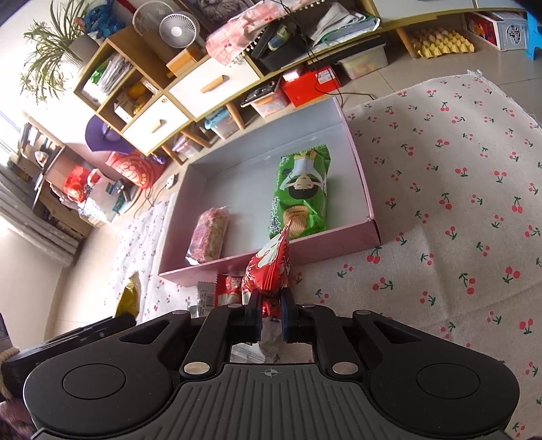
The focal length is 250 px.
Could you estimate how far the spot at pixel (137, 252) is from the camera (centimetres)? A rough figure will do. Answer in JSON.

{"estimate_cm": 45}

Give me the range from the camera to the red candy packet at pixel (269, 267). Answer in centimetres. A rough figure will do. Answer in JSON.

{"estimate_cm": 13}

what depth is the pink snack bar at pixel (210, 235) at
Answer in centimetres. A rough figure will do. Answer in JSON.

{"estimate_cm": 30}

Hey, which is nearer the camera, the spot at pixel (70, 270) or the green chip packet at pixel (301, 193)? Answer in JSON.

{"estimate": "green chip packet at pixel (301, 193)"}

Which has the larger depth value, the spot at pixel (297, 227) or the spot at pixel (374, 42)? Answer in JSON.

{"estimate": "spot at pixel (374, 42)"}

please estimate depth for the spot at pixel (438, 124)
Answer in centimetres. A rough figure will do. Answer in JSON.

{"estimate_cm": 23}

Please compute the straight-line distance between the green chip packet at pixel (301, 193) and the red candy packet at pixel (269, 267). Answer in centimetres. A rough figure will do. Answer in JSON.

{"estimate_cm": 12}

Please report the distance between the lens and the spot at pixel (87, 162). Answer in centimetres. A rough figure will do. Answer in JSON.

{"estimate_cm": 155}

